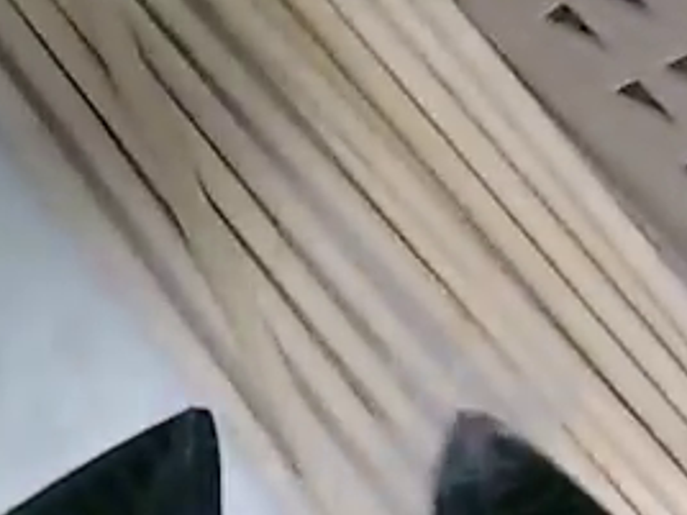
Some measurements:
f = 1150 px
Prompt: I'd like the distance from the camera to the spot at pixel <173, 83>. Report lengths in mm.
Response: 194 millimetres

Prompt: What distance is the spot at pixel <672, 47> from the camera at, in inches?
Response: 6.3 inches

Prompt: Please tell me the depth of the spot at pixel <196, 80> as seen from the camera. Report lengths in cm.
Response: 19.4 centimetres

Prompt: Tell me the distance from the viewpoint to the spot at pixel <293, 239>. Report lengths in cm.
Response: 19.6 centimetres

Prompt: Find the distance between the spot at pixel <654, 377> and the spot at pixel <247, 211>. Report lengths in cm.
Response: 7.8 centimetres

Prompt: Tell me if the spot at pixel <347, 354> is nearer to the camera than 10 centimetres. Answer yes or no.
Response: no

